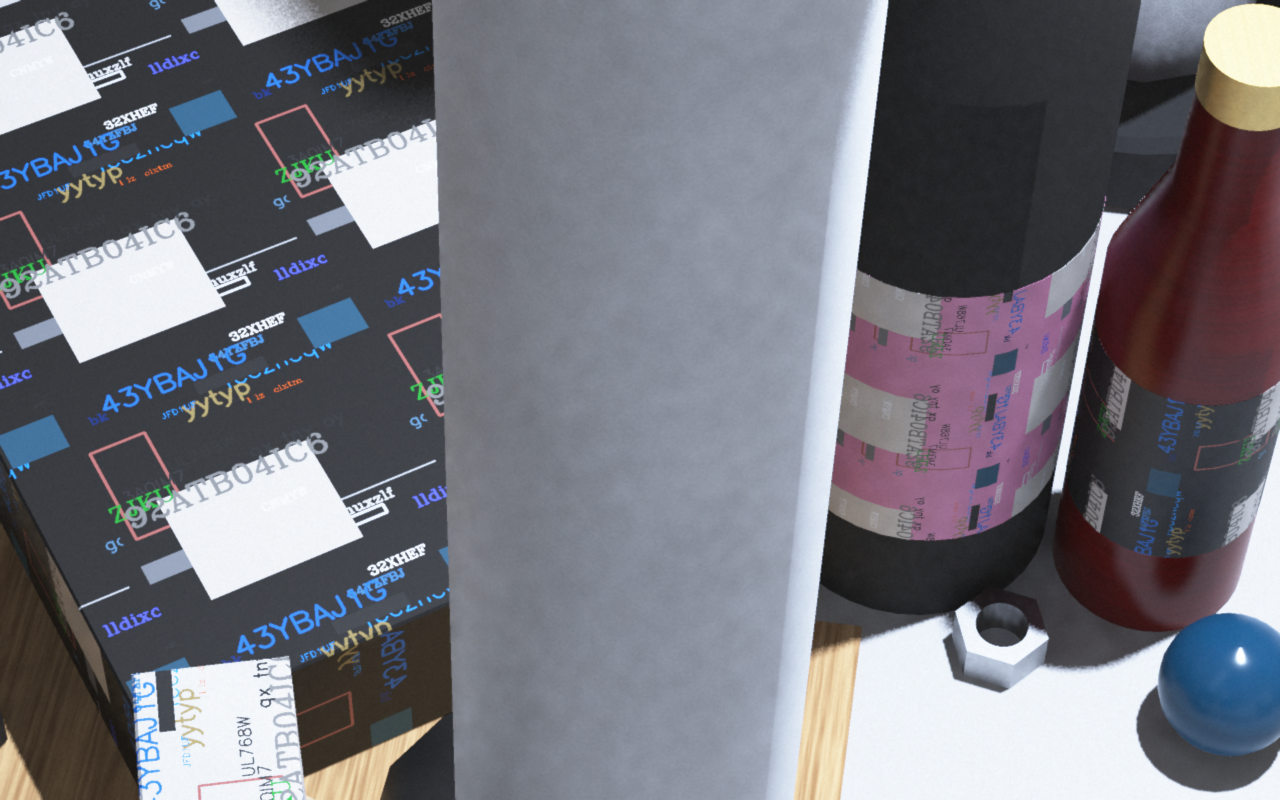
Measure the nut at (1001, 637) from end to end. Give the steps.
Real span: about 2.9 cm
Edge pixels: (954, 623), (1045, 650)
Span in the image = sqrt((1045 - 954)^2 + (650 - 623)^2) = 95 px
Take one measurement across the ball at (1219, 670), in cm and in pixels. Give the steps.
Real span: about 4.2 cm
Edge pixels: (1219, 613), (1219, 754)
Span in the image = 754 - 613 = 141 px
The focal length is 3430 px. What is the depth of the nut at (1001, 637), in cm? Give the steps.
Depth = focal length * real span / span in the image = 3430 * 2.9 / 95 = 104.7 cm
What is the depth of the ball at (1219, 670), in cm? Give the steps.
Depth = focal length * real span / span in the image = 3430 * 4.2 / 141 = 102.2 cm
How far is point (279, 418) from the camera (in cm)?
103.8
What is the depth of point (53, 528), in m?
1.012
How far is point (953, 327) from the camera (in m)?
0.957
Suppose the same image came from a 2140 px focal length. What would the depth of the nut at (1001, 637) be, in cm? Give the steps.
Depth = focal length * real span / span in the image = 2140 * 2.9 / 95 = 65.3 cm
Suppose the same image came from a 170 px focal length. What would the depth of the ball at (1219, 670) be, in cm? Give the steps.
Depth = focal length * real span / span in the image = 170 * 4.2 / 141 = 5.1 cm
